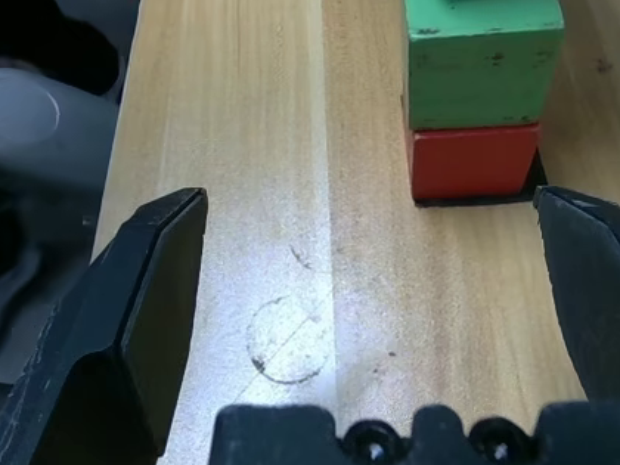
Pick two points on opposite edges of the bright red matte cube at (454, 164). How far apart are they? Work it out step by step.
Actual size ≈ 4.0 cm
Edge pixels: (411, 167), (534, 160)
Size in pixels = sqrt((534 - 411)^2 + (167 - 160)^2) = 123 px
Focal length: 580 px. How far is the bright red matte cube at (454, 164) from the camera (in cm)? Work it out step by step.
Depth = focal length * actual size / size in pixels = 580 * 4.0 / 123 = 18.9 cm
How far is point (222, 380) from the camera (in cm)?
18.7
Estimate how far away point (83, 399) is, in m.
0.08
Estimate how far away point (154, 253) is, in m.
0.10
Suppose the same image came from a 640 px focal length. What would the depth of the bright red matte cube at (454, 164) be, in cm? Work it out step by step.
Depth = focal length * actual size / size in pixels = 640 * 4.0 / 123 = 20.8 cm
